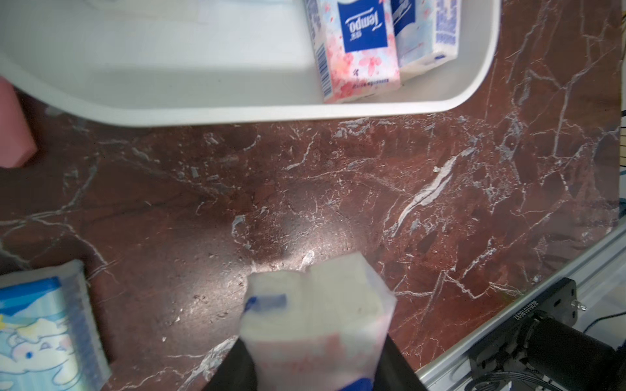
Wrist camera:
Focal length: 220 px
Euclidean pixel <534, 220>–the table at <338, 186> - 284 mm
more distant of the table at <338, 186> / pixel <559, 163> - pixel <559, 163>
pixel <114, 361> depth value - 146 mm
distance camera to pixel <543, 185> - 279 mm
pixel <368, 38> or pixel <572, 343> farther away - pixel <572, 343>
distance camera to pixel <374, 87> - 149 mm
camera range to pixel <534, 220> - 282 mm
